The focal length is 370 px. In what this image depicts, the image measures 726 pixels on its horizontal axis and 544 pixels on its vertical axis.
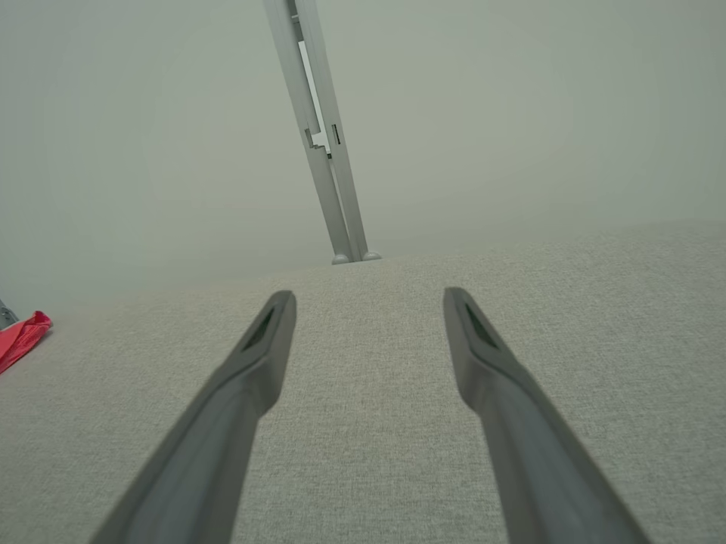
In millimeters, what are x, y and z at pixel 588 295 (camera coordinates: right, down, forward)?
(194, 20, 323)

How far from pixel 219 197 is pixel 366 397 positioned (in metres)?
0.632

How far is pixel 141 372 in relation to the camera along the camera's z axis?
0.350 m

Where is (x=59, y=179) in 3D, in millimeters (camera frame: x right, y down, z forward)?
(-666, -204, 794)

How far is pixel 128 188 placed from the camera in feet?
2.574

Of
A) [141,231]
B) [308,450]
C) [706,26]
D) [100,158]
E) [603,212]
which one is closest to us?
[308,450]

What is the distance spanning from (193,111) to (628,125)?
2.492 ft

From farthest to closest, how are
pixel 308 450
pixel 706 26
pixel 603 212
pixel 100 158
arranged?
pixel 100 158 → pixel 603 212 → pixel 706 26 → pixel 308 450

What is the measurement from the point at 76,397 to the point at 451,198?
62.2cm

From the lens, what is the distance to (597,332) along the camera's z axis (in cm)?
28.3

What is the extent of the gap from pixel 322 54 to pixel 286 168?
0.211m

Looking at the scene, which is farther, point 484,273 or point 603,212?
point 603,212

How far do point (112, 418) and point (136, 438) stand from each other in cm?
4.2

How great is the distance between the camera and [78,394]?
1.120 feet

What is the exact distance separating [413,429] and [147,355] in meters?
0.285

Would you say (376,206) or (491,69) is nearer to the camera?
(491,69)

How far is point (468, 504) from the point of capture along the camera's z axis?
0.197m

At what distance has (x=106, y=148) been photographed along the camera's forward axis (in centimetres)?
74.5

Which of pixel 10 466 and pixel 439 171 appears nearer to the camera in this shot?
pixel 10 466

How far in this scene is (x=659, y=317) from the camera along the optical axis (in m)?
0.285

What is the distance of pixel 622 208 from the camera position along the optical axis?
676mm

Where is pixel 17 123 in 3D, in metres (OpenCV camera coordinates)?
(-0.720, -0.310, 0.739)

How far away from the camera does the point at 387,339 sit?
0.319 metres
